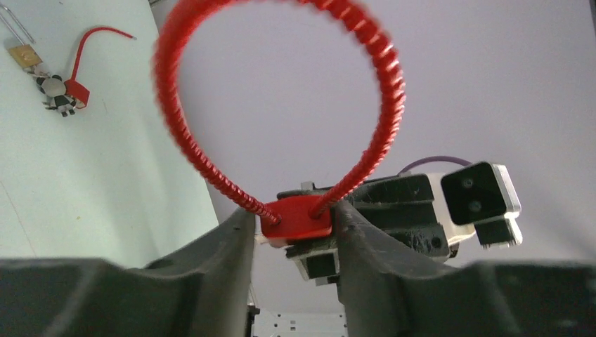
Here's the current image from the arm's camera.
How far from the tips of my gripper is the red tag @ column 299, row 227, in mm? 17
